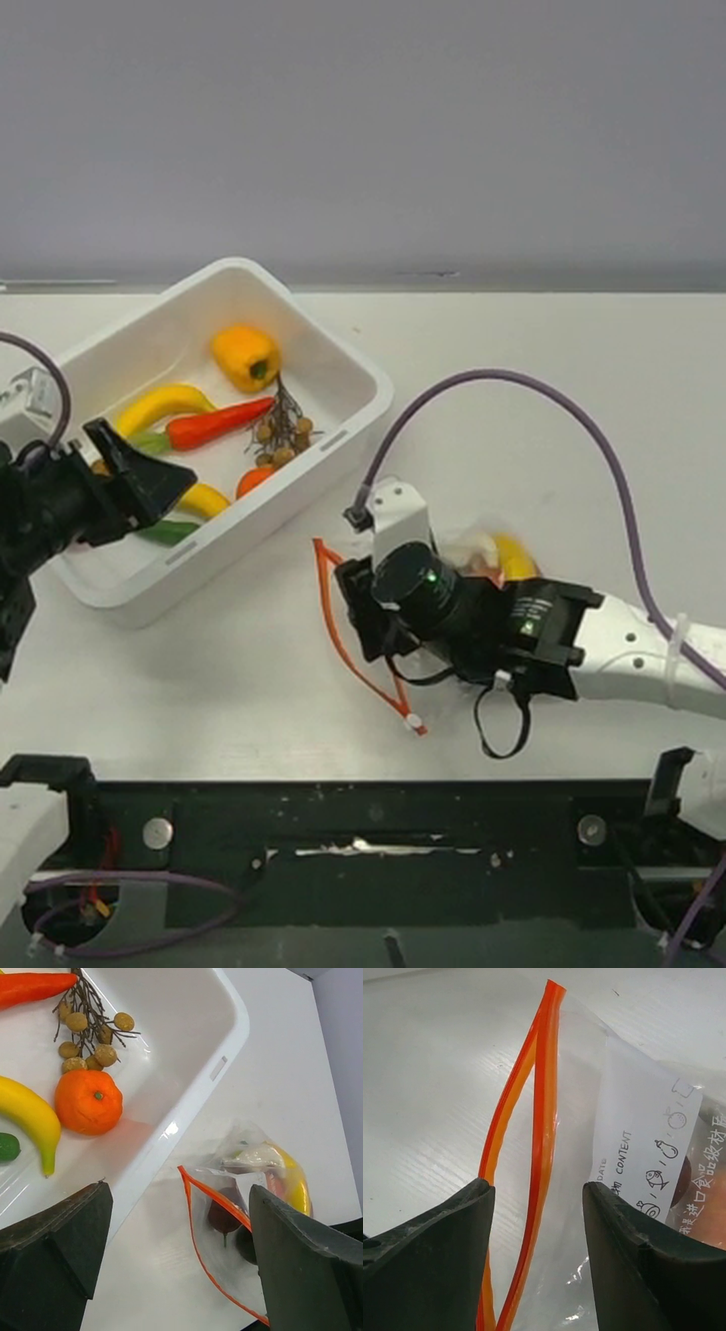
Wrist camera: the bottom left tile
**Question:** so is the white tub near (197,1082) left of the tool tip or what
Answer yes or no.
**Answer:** No.

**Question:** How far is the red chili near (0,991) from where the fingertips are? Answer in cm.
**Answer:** Estimated at 30.1 centimeters.

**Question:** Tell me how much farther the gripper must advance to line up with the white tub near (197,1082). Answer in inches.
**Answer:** The white tub near (197,1082) is 6.5 inches ahead.

